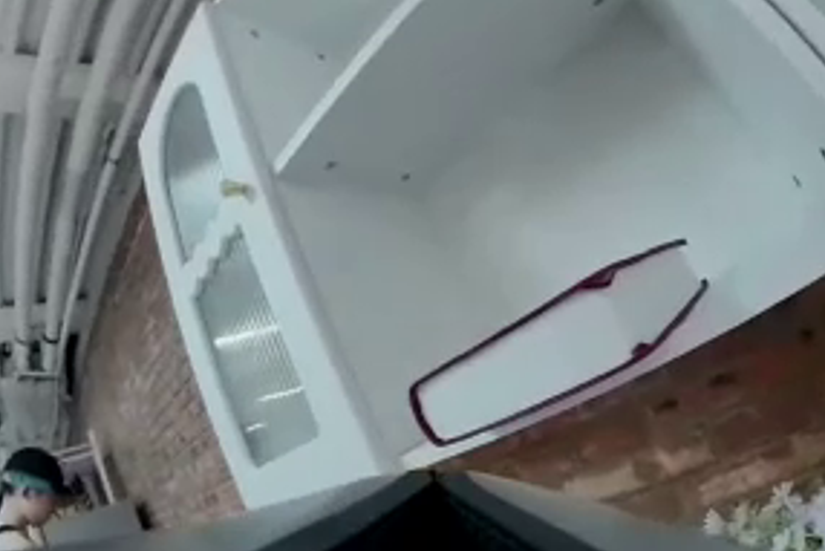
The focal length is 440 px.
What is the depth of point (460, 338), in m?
0.503
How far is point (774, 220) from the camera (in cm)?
37.0
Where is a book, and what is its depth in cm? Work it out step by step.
Pixel: (561, 341)
Endpoints: (536, 310), (586, 391)
Apparent span = sqrt((586 - 536)**2 + (391 - 310)**2) = 95 px
True span ~ 4.8 cm
Distance from the camera = focal length * true span / apparent span = 440 * 4.8 / 95 = 22.2 cm
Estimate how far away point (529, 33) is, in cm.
41.2
